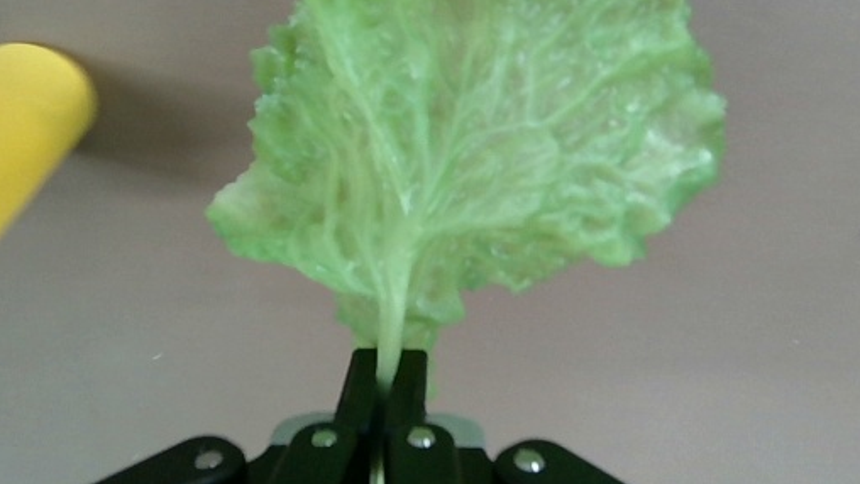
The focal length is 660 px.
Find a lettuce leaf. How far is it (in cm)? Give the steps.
Pixel: (490, 107)
Edge pixels: (255, 69), (708, 183)
Size in the image = sqrt((708 - 255)^2 + (183 - 69)^2) = 467 px
Physical size ≈ 9.9 cm
Depth = focal length * physical size / size in the image = 660 * 9.9 / 467 = 14.0 cm
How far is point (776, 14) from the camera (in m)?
0.288
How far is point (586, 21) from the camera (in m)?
0.131
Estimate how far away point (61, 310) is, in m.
0.336
